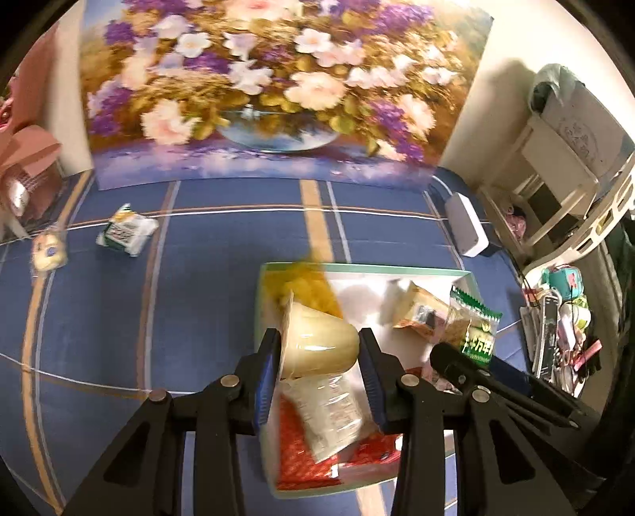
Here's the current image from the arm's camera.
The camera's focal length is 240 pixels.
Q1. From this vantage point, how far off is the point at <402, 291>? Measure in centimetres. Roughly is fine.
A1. 30 cm.

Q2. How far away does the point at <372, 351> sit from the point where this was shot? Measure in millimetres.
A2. 95 mm.

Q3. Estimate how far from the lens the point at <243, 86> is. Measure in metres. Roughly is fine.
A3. 0.23 m.

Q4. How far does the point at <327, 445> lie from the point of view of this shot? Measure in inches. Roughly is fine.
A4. 7 in.

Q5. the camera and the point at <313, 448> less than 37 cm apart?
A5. Yes.

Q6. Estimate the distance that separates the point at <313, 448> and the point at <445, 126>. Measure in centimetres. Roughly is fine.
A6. 47 cm.

